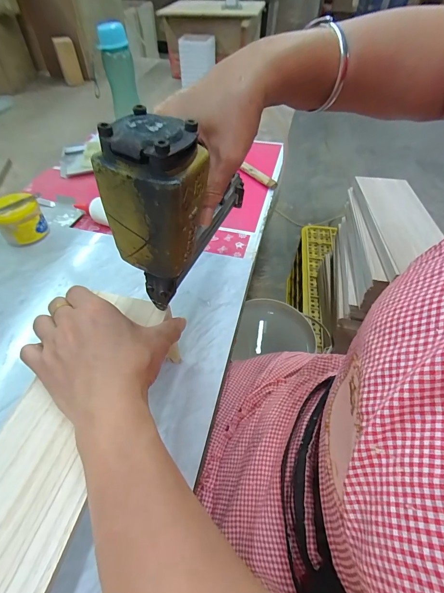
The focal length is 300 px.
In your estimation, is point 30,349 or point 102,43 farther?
point 102,43

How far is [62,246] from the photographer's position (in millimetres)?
543

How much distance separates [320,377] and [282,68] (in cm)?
32.0

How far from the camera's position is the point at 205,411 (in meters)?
0.359

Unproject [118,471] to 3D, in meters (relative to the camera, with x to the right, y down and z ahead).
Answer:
(-0.057, 0.097, 0.166)

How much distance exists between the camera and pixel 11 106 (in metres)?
1.039

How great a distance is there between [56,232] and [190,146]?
49.2 centimetres

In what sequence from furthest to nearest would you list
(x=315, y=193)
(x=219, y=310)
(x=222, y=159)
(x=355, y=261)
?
(x=315, y=193), (x=355, y=261), (x=219, y=310), (x=222, y=159)

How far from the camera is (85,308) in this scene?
0.842 ft

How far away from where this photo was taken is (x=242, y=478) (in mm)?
327

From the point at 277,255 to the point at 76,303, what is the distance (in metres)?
1.376

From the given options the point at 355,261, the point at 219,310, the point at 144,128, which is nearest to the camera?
the point at 144,128

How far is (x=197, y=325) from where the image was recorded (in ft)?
1.438

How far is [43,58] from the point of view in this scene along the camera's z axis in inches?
47.33

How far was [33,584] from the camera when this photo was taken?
176 millimetres

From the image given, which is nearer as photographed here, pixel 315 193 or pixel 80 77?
pixel 80 77

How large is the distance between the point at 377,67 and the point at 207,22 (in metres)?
1.121

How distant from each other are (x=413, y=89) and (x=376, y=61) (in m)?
0.047

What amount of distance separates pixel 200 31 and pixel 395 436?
1355 millimetres

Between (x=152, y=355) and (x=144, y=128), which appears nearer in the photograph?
(x=144, y=128)

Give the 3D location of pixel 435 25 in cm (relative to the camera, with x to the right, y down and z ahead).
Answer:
(17.9, -22.6, 25.2)

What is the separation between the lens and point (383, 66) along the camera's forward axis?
0.251 metres

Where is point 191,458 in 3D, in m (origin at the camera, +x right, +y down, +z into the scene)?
(-0.034, 0.176, 0.326)
